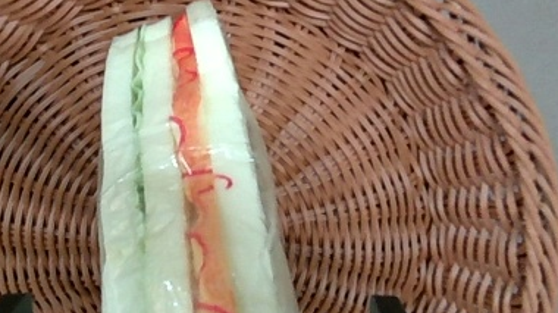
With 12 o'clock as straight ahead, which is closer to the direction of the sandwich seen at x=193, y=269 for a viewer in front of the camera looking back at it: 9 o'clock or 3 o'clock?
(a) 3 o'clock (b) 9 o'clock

a

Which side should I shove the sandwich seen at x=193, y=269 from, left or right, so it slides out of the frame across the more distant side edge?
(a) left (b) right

a

